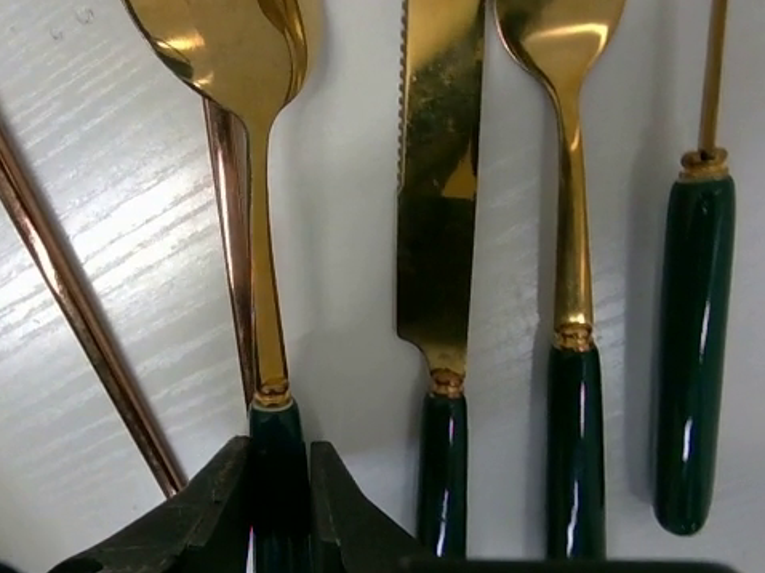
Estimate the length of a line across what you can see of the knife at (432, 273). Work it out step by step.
Real size ≈ 1.5 cm
Opposite edges: (397, 272), (471, 275)
Apparent size = √((471 - 397)² + (275 - 272)²) = 74 px
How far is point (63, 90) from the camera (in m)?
0.125
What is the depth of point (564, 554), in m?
0.147
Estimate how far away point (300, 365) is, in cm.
14.5
